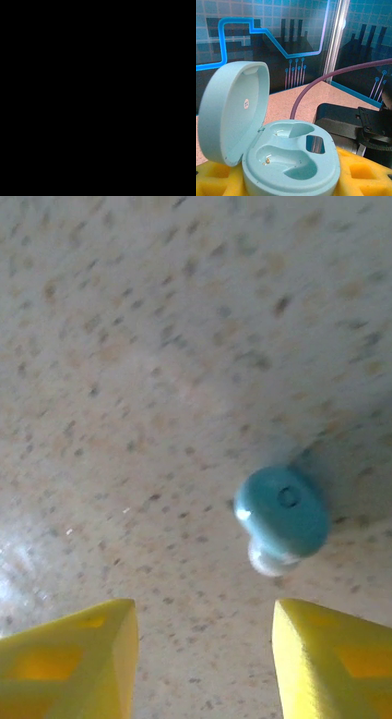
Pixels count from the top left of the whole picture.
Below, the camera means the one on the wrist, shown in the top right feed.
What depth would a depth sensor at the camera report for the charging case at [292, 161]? 6.6 cm.
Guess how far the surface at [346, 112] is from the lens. 18.4 cm.
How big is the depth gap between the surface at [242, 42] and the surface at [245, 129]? 45.5 cm.
